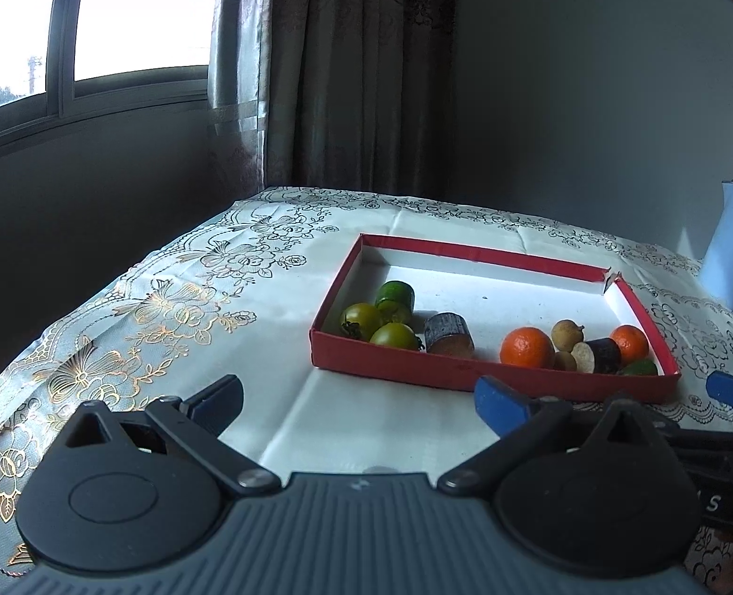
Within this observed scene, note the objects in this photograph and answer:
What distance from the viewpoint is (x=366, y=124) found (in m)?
0.853

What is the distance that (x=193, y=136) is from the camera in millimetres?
683

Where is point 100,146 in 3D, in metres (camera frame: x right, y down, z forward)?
(-0.553, -0.314, 0.523)

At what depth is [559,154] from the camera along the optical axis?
101.6 cm

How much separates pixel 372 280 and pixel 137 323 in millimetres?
237

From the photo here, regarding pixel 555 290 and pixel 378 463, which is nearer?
pixel 378 463

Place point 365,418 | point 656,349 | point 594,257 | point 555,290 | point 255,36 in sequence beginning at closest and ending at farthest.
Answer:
point 365,418
point 656,349
point 555,290
point 594,257
point 255,36

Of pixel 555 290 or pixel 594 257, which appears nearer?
pixel 555 290

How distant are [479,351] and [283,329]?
163mm

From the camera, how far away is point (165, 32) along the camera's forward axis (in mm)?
535

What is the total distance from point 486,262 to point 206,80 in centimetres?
73.7

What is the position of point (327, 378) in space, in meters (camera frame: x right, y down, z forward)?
(-0.028, 0.057, 0.245)

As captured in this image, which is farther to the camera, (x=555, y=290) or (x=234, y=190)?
(x=234, y=190)

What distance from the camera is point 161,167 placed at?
653mm

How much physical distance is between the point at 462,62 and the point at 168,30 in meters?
1.010

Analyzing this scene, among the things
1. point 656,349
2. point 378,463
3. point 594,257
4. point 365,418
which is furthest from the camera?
point 594,257

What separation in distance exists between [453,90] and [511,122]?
251 millimetres

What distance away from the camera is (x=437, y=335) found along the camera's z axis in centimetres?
24.4

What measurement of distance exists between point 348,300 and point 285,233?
0.199 metres

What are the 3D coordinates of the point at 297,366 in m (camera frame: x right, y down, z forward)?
(-0.051, 0.050, 0.251)

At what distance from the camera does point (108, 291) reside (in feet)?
1.052

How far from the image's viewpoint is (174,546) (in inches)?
1.52

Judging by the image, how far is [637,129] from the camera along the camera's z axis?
2.649 ft
